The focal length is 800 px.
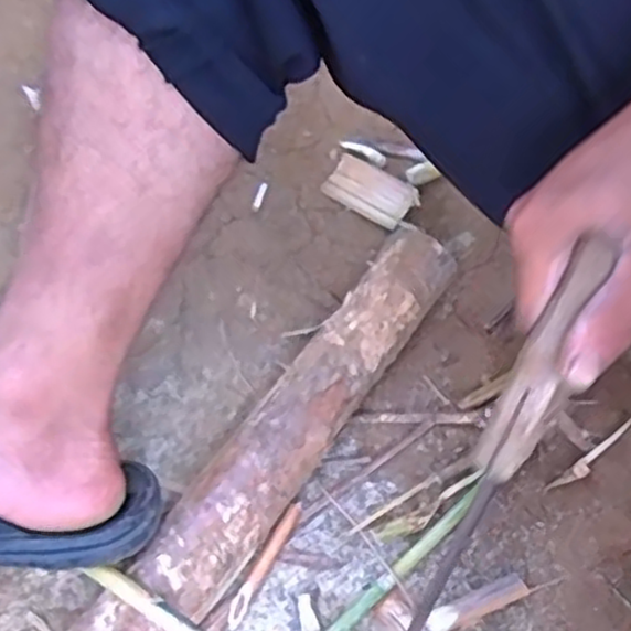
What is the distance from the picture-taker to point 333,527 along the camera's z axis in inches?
22.84

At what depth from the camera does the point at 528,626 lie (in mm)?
530

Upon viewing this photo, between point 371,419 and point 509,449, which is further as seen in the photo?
point 371,419

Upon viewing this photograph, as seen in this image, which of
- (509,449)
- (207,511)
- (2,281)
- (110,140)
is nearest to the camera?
(509,449)

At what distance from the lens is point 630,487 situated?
0.577 metres

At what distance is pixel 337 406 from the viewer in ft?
1.905

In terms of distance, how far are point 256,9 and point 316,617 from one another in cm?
38.5

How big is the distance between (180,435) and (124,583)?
144 mm

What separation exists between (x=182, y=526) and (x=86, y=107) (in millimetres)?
267

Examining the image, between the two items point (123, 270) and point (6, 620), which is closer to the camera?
point (123, 270)

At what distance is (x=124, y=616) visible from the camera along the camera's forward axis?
515mm

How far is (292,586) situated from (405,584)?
0.268 ft

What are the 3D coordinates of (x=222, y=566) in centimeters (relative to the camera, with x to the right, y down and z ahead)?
(-6.3, 17.1, 53.5)

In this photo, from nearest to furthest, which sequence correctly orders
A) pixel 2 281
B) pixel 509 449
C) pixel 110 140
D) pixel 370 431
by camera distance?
1. pixel 509 449
2. pixel 110 140
3. pixel 370 431
4. pixel 2 281

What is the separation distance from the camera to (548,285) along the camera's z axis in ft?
1.042

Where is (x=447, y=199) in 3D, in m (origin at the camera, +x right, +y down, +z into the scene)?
(0.121, -0.104, 0.733)

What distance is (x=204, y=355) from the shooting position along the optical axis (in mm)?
673

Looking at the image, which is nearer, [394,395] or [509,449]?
[509,449]

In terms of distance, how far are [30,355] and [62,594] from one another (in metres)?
0.196

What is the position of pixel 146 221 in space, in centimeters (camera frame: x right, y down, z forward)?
(-10.0, -5.4, 50.3)

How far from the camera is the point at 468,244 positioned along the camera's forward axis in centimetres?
71.2

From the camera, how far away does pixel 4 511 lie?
1.655ft

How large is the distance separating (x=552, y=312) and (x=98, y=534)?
338mm
